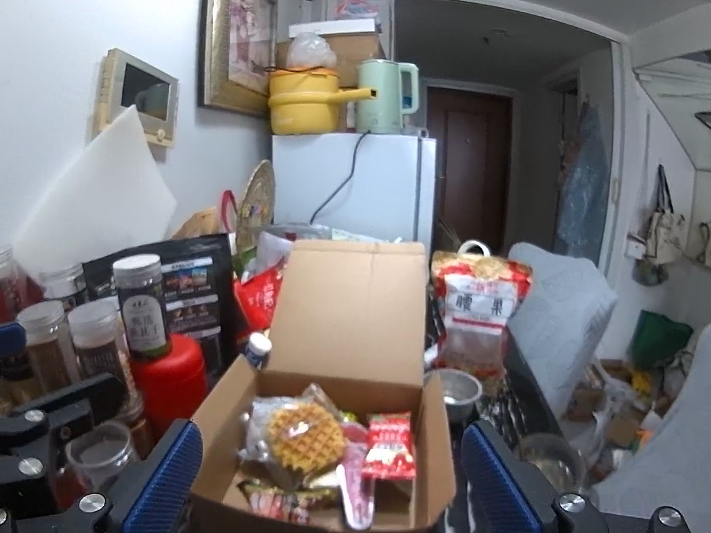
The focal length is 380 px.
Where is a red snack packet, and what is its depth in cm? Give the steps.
Position in the image: (390, 460)
Edge pixels: (368, 448), (412, 446)
Apparent size = √((412 − 368)² + (448 − 446)²) = 44 px
Actual size ≈ 5.2 cm
Distance = focal length × actual size ÷ apparent size = 380 × 5.2 ÷ 44 = 44.9 cm
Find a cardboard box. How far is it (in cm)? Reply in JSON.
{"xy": [348, 323], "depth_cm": 56.3}
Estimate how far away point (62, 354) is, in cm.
33.9
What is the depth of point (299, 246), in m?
0.65
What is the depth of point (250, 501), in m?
0.37
